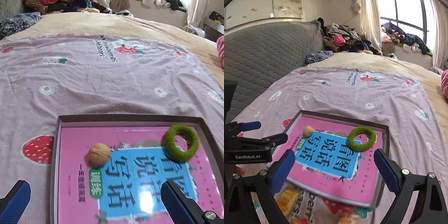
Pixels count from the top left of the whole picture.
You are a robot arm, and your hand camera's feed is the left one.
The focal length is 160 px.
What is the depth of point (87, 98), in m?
0.328
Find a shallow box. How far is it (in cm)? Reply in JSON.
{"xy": [55, 186], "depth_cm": 21.2}
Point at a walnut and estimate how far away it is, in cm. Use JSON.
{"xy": [98, 154], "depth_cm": 23.5}
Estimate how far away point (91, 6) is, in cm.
136.4
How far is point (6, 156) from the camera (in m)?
0.243
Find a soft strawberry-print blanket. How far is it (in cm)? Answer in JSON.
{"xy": [74, 83], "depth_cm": 35.9}
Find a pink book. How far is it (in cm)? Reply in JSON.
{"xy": [125, 191], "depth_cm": 22.8}
